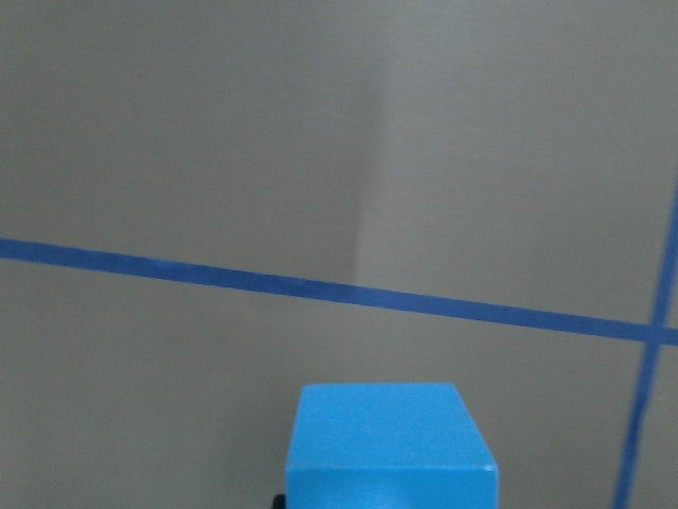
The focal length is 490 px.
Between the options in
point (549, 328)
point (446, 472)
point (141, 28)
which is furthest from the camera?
point (549, 328)

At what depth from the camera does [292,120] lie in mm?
238

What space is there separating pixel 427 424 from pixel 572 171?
179mm

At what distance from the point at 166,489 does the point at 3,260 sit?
142 mm

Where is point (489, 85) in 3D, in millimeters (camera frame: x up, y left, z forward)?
(84, -76, 245)

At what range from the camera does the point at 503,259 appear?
0.259 metres

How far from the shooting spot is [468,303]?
26.1 centimetres

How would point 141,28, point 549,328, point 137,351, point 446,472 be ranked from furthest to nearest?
point 549,328 → point 137,351 → point 141,28 → point 446,472

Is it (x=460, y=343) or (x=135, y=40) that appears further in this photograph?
(x=460, y=343)

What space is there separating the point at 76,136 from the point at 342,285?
14.6 cm

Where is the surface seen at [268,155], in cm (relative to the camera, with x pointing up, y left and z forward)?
(4.8, 3.5, 23.9)

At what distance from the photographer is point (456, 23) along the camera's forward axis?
240mm

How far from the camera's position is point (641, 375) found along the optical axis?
0.276 m

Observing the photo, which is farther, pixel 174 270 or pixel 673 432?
pixel 673 432

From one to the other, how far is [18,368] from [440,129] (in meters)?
0.242

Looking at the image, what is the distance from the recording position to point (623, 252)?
0.265 metres

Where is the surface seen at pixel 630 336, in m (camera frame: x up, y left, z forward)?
(-0.047, -0.163, 0.272)

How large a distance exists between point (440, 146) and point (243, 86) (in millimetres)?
101

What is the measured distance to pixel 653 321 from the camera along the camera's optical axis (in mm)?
272

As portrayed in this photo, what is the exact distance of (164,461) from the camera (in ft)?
0.838

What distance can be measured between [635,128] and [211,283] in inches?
9.19

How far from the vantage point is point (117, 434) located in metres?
0.251

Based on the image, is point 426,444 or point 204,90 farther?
point 204,90
